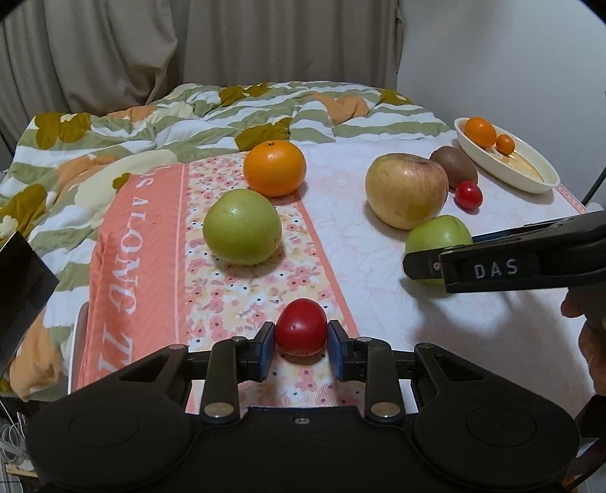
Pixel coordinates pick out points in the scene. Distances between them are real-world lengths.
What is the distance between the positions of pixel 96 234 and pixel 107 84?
2.904 ft

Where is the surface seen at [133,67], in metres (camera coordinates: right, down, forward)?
(-0.723, -0.844, 0.830)

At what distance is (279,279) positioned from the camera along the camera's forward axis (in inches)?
8.00

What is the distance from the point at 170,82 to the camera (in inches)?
40.04

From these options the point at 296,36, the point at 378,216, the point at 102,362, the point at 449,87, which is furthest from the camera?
the point at 296,36

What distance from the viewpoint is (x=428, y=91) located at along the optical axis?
105.4cm

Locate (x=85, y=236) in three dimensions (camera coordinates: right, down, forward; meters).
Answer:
(-0.487, -0.064, 0.495)

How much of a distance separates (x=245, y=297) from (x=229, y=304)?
0.012 meters

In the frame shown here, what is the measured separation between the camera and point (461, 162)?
0.879 feet

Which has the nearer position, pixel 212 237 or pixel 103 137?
pixel 212 237

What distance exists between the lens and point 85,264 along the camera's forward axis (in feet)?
1.444

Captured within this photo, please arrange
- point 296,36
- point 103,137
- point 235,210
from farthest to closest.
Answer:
point 296,36 > point 103,137 > point 235,210

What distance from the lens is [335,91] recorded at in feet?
3.382

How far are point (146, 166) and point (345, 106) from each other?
671mm

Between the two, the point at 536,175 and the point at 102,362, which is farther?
the point at 536,175

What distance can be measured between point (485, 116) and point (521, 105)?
0.620ft

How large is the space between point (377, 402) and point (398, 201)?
6.82 inches

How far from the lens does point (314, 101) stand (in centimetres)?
80.6

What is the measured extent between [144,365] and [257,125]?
844 mm

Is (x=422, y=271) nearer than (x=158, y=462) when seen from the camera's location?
No

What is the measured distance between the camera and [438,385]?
6.9 cm

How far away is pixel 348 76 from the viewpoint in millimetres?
1313

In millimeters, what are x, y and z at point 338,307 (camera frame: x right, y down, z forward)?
(25, 29, 190)
